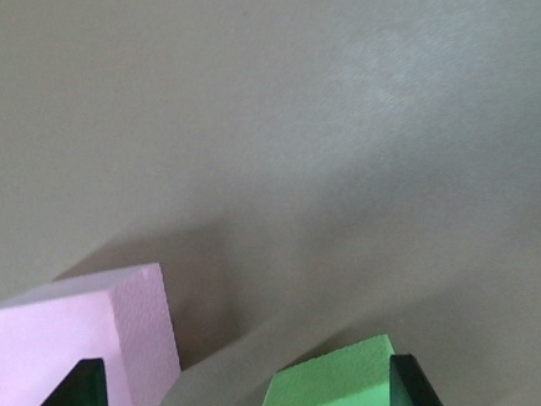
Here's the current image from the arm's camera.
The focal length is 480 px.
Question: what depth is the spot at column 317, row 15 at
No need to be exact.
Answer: Approximately 23 cm

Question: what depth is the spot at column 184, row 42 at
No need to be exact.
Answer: Approximately 24 cm

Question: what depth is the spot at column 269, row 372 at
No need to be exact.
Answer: Approximately 25 cm

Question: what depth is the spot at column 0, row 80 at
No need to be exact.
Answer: Approximately 26 cm

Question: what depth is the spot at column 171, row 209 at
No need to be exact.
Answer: Approximately 25 cm

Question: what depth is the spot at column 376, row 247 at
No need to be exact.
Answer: Approximately 24 cm

